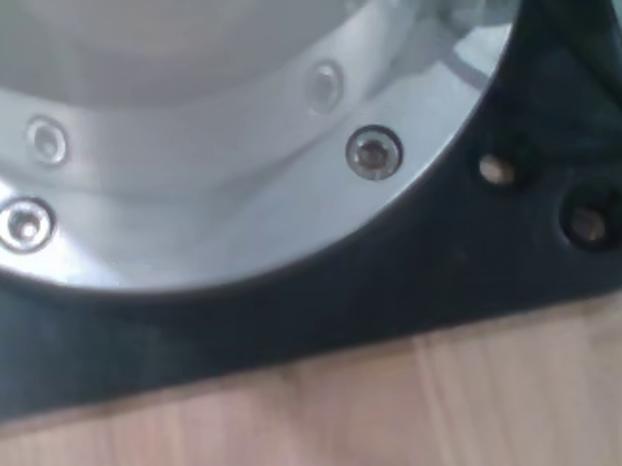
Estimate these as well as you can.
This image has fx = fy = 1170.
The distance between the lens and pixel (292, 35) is 147 millimetres.
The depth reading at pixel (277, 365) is 181 millimetres.
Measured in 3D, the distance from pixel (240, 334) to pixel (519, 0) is 67 millimetres.
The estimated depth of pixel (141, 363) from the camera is 180 millimetres.
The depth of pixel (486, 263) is 185 millimetres.
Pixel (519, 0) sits 184 millimetres from the camera.
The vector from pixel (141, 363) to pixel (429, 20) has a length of 68 millimetres.
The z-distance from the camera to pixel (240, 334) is 181 millimetres.
